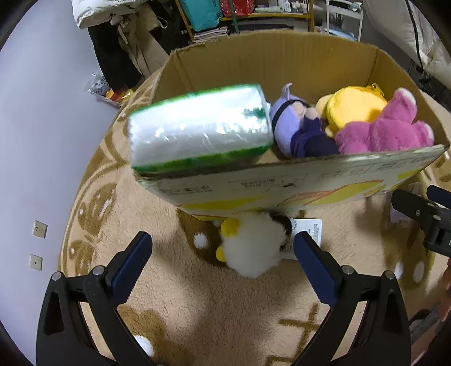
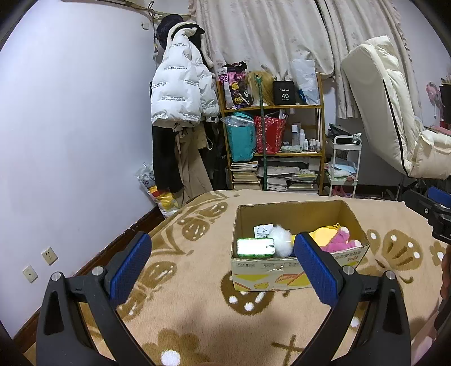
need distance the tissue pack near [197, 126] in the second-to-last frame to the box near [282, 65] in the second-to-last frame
6.3 inches.

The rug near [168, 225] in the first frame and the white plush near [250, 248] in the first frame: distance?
4.0 inches.

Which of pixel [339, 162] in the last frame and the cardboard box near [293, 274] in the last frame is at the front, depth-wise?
The cardboard box near [293, 274] in the last frame.

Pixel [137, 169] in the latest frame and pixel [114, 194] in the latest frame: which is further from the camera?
Pixel [137, 169] in the latest frame.

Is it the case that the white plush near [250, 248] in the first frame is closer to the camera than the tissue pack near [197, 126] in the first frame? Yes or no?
No.

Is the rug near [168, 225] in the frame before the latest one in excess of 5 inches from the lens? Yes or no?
Yes.

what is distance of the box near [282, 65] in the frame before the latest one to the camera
5.8 inches.

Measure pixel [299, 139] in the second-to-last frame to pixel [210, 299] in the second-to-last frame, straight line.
6.4 inches.

